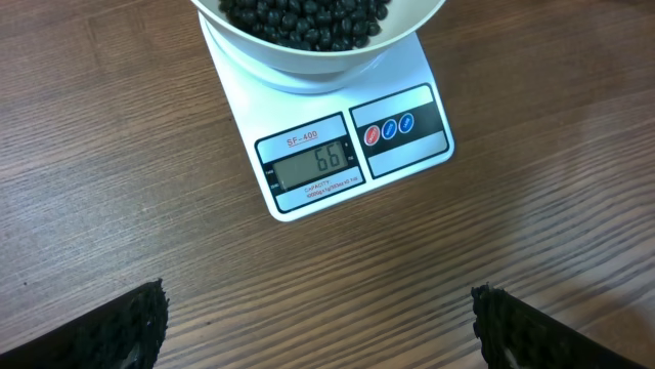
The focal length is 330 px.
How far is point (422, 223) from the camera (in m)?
0.268
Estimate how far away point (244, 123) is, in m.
0.232
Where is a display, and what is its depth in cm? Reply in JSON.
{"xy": [321, 160], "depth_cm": 24.1}
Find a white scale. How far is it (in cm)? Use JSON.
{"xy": [344, 131], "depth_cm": 24.3}
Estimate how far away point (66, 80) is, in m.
0.238
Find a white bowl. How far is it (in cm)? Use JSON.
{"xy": [292, 59], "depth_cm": 17.1}
